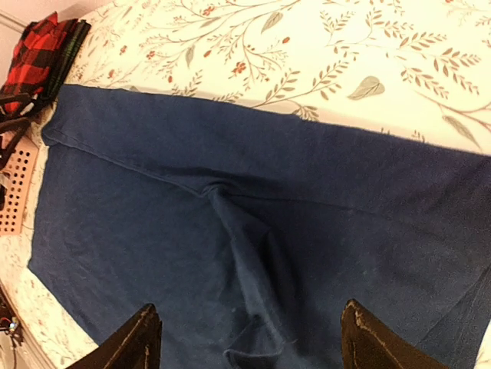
The navy garment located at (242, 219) sits 10.3 cm from the gripper's fingertips.
